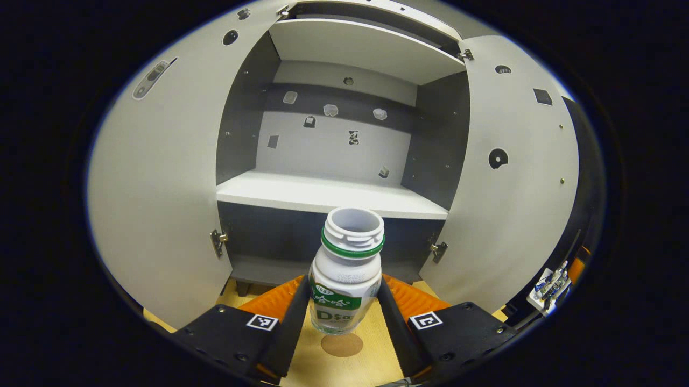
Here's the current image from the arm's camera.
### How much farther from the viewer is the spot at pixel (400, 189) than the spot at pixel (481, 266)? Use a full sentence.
Along the optical axis, the spot at pixel (400, 189) is offset behind the spot at pixel (481, 266) by 29.4 centimeters.

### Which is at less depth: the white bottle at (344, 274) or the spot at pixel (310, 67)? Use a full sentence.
Of the white bottle at (344, 274) and the spot at pixel (310, 67), the shallower in depth is the white bottle at (344, 274).

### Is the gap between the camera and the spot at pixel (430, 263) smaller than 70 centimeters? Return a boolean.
True

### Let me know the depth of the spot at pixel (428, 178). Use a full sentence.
The scene depth at the spot at pixel (428, 178) is 43.8 centimeters.

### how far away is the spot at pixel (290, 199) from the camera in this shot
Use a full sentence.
From where the picture was taken, the spot at pixel (290, 199) is about 26.4 centimeters away.

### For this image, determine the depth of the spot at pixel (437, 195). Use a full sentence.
The spot at pixel (437, 195) appears at a camera distance of 39.4 centimeters.

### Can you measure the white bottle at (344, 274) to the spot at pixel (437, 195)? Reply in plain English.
Straight-line distance, the white bottle at (344, 274) to the spot at pixel (437, 195): 39.0 centimeters.

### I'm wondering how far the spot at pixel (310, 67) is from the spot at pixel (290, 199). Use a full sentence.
The Euclidean distance from the spot at pixel (290, 199) to the spot at pixel (310, 67) measures 49.6 centimeters.

